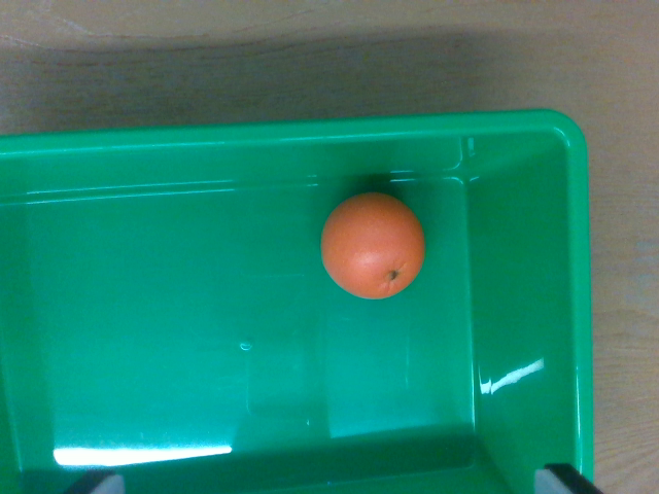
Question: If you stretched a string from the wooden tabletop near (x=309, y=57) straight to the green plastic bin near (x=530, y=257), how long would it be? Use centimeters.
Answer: approx 21.0 cm

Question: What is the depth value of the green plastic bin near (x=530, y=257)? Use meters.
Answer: Estimated at 0.393 m.

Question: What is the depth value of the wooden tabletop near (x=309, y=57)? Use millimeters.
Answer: Looks like 454 mm.

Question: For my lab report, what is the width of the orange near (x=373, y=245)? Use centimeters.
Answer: Somewhere near 6.8 cm.

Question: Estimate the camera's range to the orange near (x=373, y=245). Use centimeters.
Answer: Maybe 40.0 cm.

